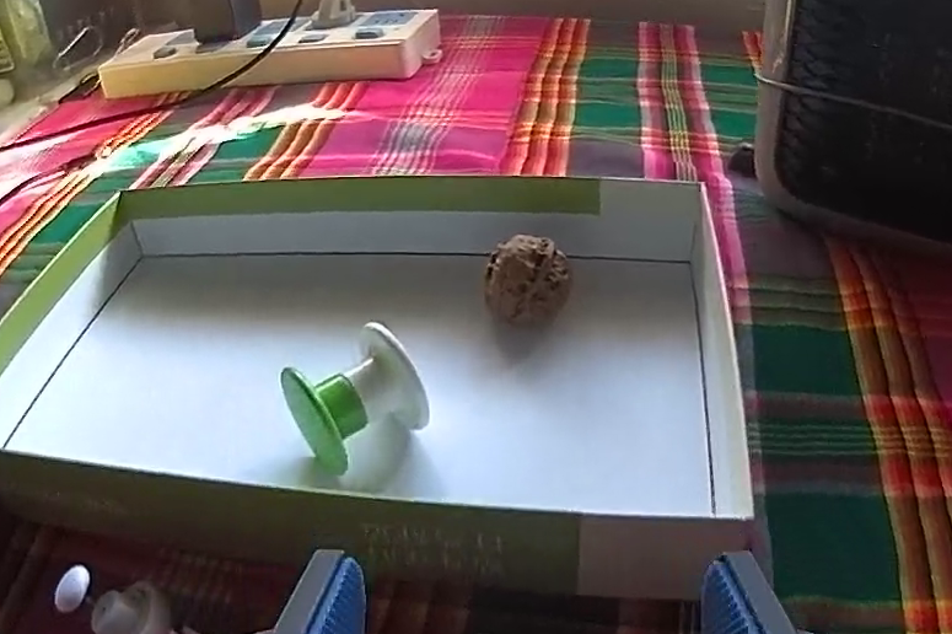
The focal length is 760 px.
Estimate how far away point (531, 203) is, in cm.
26.9
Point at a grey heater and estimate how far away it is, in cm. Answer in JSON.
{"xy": [907, 80], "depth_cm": 23.5}
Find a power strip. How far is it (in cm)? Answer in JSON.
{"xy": [275, 47], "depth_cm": 44.3}
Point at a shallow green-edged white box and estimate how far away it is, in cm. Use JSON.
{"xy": [655, 522], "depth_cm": 15.6}
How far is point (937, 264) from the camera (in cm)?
28.0
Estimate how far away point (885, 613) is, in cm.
17.2
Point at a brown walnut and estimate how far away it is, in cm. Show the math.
Location: (528, 279)
Opposite edges: (483, 283), (571, 283)
Size in pixels = 571 - 483 = 88 px
Actual size ~ 2.9 cm
Distance = focal length * actual size / size in pixels = 760 * 2.9 / 88 = 25.0 cm
